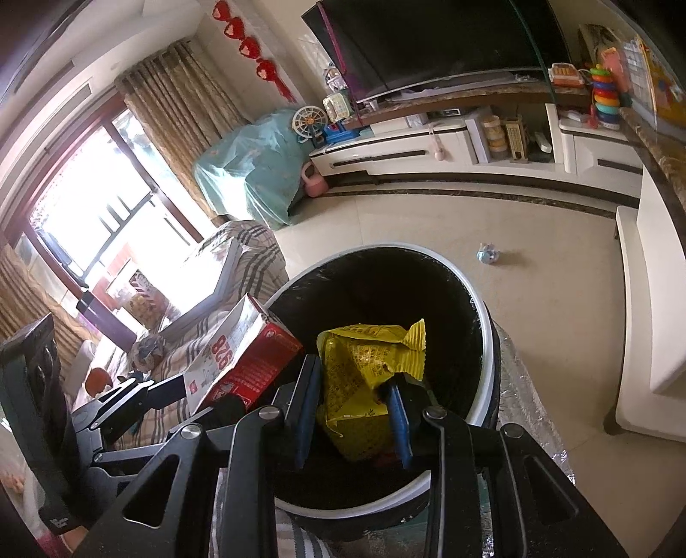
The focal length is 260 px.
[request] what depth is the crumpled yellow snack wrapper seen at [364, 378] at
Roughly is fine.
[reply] Around 11 centimeters.
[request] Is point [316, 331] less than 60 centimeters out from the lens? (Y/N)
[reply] Y
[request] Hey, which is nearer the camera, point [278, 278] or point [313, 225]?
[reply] Pretty sure it's point [278, 278].
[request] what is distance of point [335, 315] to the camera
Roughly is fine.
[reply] I'd say 25 centimeters.
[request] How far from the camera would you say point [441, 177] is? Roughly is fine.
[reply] That's 118 centimeters.
